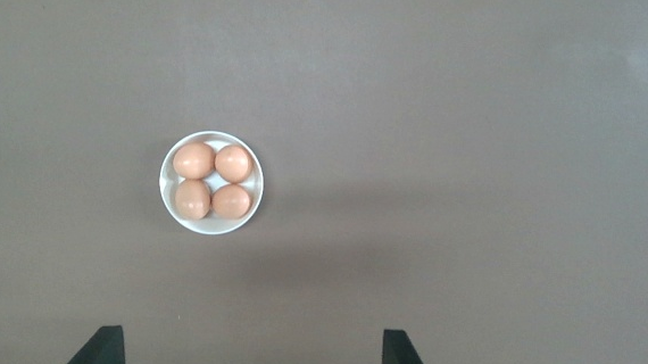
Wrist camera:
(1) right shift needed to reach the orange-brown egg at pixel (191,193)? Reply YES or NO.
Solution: NO
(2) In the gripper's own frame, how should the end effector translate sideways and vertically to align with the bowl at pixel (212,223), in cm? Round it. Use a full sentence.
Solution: In the gripper's own frame, pointing the fingers straight at the bowl at pixel (212,223) calls for a shift of 7 cm to the left and 3 cm down.
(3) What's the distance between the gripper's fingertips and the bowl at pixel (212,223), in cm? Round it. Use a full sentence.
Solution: From the end effector fingertips to the bowl at pixel (212,223) it is 37 cm.
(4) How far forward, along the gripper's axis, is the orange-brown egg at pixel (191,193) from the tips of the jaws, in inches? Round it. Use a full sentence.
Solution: Only counting the approach direction, the orange-brown egg at pixel (191,193) is forward of the fingertip plane by 14 in.
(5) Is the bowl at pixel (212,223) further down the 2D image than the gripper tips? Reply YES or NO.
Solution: NO.
